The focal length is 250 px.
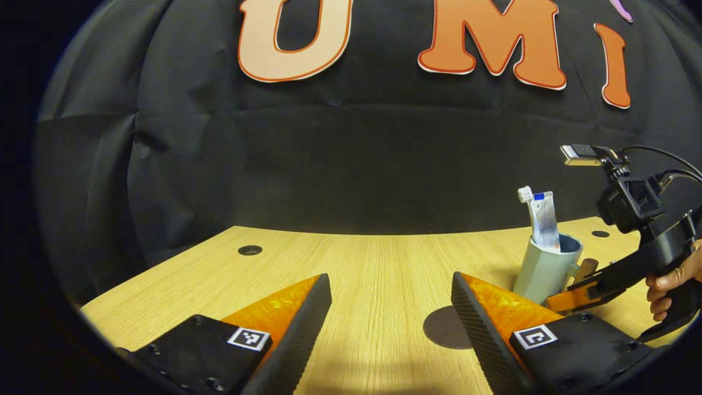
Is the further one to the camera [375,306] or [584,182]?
[584,182]

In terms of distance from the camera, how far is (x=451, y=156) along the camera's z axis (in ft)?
1.541

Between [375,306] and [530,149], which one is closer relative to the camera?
[375,306]

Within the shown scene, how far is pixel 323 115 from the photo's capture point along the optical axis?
478 millimetres

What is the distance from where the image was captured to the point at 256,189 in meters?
0.581

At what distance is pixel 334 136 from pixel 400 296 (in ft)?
1.238

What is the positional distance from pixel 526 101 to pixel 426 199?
1.160 feet

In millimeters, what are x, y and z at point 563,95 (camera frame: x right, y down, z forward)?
(502, -269, 347)

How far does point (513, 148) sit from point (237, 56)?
72.5cm

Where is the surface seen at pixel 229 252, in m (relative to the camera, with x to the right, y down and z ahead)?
(-0.284, 0.149, 0.490)

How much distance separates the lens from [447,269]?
41.4 centimetres

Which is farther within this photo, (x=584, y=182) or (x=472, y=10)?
(x=584, y=182)

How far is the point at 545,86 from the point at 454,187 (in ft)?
1.192

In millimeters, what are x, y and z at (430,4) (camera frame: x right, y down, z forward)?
(152, -473, 328)

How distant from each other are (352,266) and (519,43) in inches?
26.24

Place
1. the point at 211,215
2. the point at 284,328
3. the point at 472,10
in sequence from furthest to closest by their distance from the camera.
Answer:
1. the point at 211,215
2. the point at 472,10
3. the point at 284,328

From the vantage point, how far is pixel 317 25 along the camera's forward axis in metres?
0.392

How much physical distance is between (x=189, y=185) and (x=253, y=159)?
24.9 centimetres

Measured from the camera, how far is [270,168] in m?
0.551

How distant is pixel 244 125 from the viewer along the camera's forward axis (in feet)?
1.700

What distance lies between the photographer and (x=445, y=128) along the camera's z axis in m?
0.447

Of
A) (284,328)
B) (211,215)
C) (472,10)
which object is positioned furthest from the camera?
(211,215)

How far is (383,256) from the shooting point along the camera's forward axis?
48.1cm
